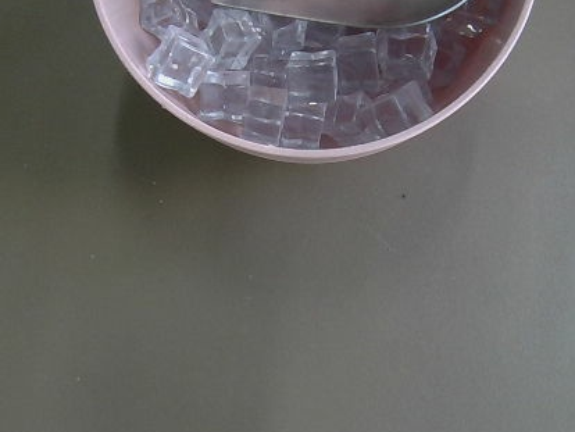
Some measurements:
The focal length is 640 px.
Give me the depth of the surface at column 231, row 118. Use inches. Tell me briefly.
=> Maybe 12.6 inches.
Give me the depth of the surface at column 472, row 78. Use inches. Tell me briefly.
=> Maybe 11.2 inches.
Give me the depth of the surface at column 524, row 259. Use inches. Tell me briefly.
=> Maybe 13.9 inches.
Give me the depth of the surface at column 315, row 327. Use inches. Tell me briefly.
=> Maybe 13.8 inches.
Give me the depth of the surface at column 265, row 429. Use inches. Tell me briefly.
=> Maybe 13.5 inches.
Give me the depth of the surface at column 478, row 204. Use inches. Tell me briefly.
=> Maybe 14.2 inches.
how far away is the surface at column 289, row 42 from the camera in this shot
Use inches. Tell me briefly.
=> Estimated at 12.6 inches.
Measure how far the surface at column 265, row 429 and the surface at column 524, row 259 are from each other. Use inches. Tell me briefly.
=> About 6.7 inches, straight-line.
